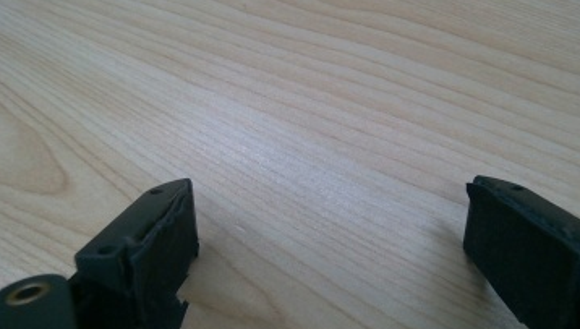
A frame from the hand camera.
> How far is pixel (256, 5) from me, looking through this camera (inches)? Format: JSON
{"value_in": 6.2}
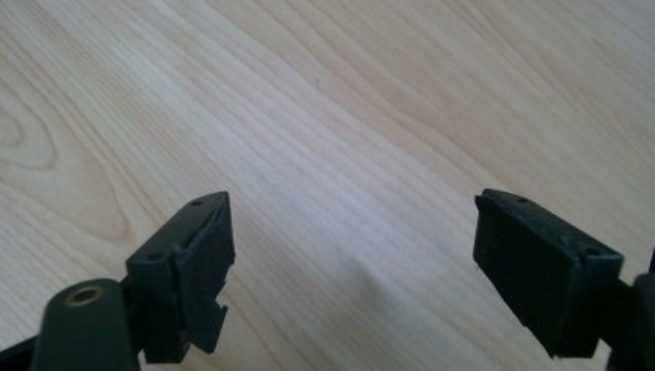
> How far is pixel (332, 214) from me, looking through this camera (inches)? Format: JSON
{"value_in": 5.4}
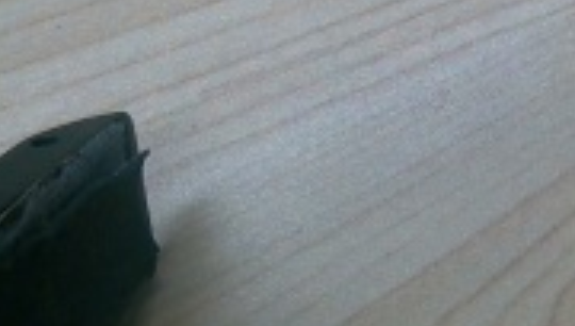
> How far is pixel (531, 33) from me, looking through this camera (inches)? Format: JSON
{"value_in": 5.0}
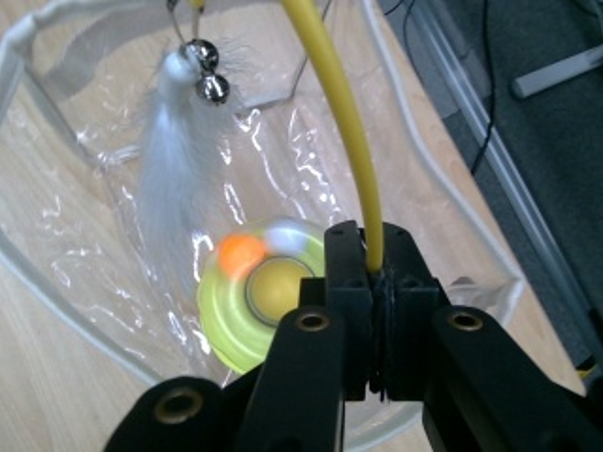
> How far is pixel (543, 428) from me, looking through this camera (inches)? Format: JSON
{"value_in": 1.9}
